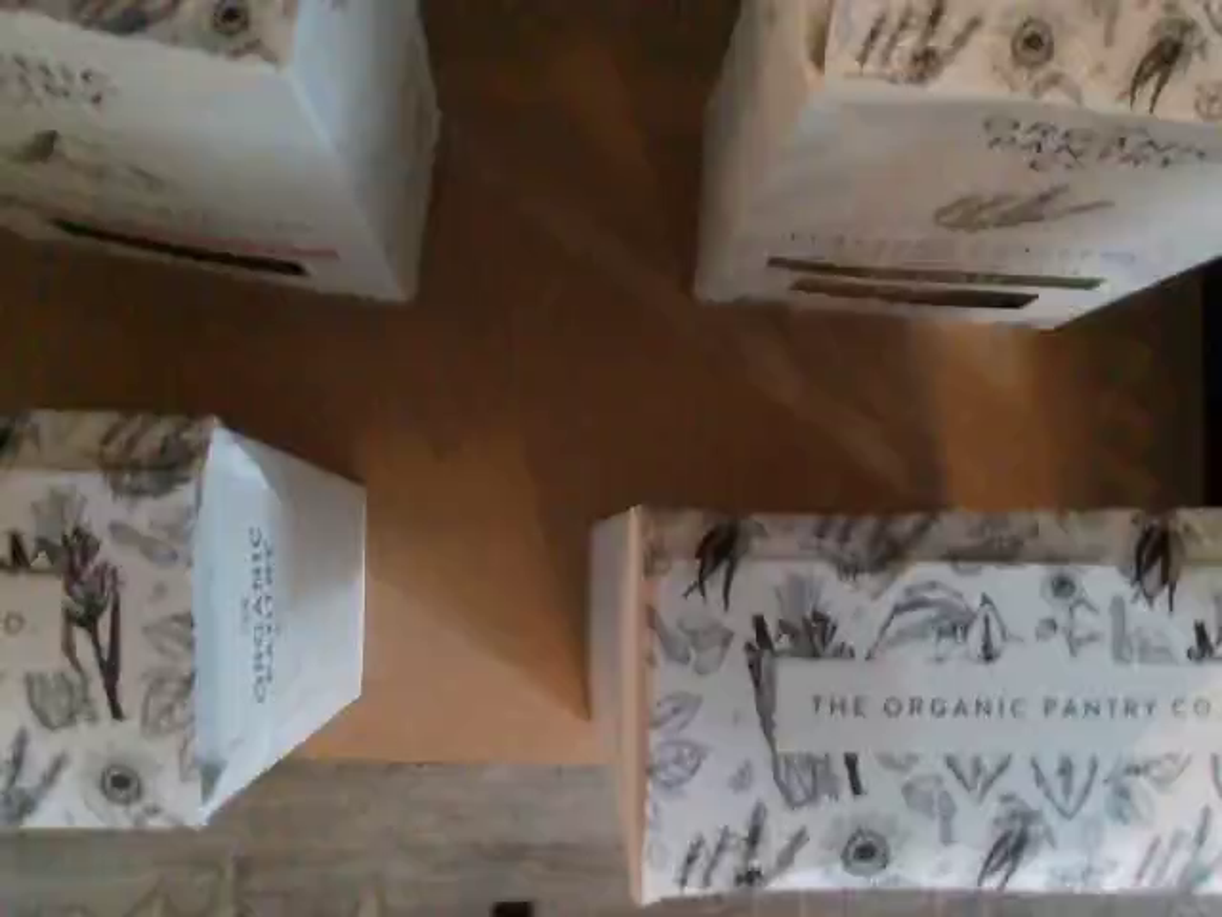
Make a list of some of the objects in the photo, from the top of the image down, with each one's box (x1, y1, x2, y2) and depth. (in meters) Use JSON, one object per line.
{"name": "white patterned box", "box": [0, 0, 439, 302], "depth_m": 0.228}
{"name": "white patterned box", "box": [697, 0, 1222, 327], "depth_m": 0.237}
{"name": "white patterned box", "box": [0, 413, 365, 829], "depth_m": 0.176}
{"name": "white patterned box", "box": [590, 510, 1222, 904], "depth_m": 0.185}

